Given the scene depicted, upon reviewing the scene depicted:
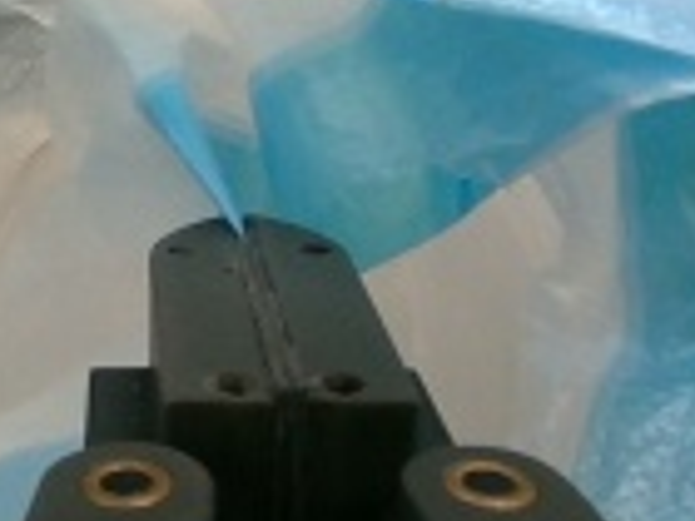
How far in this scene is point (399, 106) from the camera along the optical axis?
120 mm

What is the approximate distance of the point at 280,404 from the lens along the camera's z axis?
0.081 meters

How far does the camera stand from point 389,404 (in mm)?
81

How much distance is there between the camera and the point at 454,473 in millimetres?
75

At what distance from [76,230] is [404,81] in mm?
46

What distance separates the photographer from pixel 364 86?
0.120m

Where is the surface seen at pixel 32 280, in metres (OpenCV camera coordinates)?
(-0.042, 0.003, 0.139)

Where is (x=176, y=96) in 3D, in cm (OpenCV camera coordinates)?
(-2.0, -1.9, 12.4)

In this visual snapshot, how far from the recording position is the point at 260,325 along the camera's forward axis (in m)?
0.092

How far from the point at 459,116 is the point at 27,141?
57 millimetres

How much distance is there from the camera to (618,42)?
4.18 inches

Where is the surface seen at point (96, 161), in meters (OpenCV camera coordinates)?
(-0.031, -0.012, 0.132)

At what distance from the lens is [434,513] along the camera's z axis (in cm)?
7.1

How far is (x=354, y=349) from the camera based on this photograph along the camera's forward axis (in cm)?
8.8

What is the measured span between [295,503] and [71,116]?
70 millimetres
